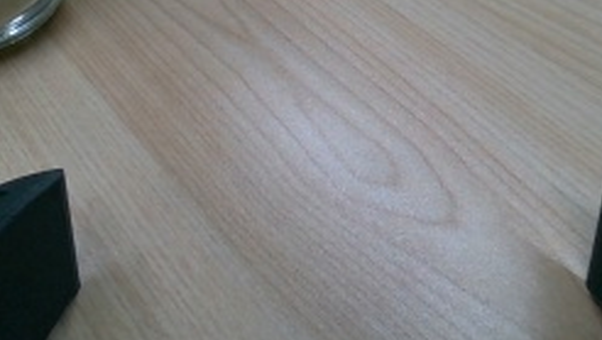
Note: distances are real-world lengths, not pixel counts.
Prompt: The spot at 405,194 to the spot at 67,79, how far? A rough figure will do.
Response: 110 millimetres

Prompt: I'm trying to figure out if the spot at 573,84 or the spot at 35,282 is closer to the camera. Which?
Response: the spot at 35,282

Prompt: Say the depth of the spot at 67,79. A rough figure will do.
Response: 165 millimetres

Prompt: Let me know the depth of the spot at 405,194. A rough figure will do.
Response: 147 millimetres

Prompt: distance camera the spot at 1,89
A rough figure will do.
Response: 162 millimetres

